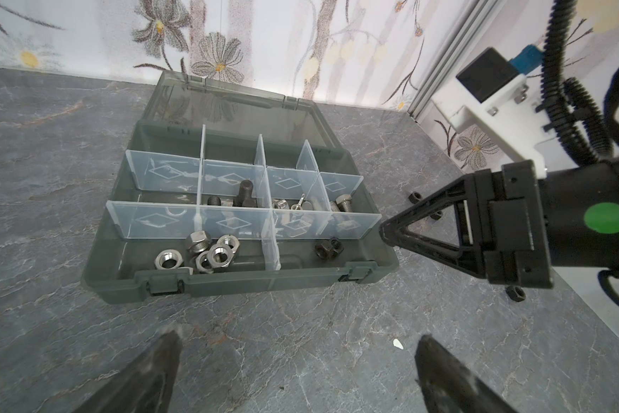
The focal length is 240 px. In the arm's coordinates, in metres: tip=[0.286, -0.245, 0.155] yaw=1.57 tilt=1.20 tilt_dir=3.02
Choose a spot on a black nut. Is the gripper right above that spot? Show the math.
Black nut: pixel (517, 294)
Spot straight below the gripper: (241, 391)
Gap right in the image ≈ 0.396 m
Gap up in the image ≈ 0.120 m
Image right, in the arm's axes = (cos(yaw), sin(yaw)) = (cos(1.57), sin(1.57)) = (0.001, 1.000)
Image up, in the arm's axes = (-sin(yaw), cos(yaw)) = (-1.000, 0.001)
Move = gap right × image right + gap up × image up = 0.396 × (0.001, 1.000) + 0.120 × (-1.000, 0.001) = (-0.120, 0.396) m
Target = tip + move = (0.286, -0.245) + (-0.120, 0.396) = (0.166, 0.151) m
Length of the move = √((-0.120)² + 0.396²) = 0.414 m
Lined up (within 0.02 m)? 0.414 ≥ 0.02, so no
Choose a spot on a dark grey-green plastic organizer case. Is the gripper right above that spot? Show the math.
Dark grey-green plastic organizer case: pixel (217, 133)
Spot straight below the gripper: (241, 391)
Gap right in the image ≈ -0.077 m
Gap up in the image ≈ 0.261 m
Image right, in the arm's axes = (cos(yaw), sin(yaw)) = (cos(1.57), sin(1.57)) = (0.001, 1.000)
Image up, in the arm's axes = (-sin(yaw), cos(yaw)) = (-1.000, 0.001)
Move = gap right × image right + gap up × image up = -0.077 × (0.001, 1.000) + 0.261 × (-1.000, 0.001) = (-0.261, -0.077) m
Target = tip + move = (0.286, -0.245) + (-0.261, -0.077) = (0.025, -0.322) m
Length of the move = √((-0.261)² + (-0.077)²) = 0.272 m
Lined up (within 0.02 m)? 0.272 ≥ 0.02, so no
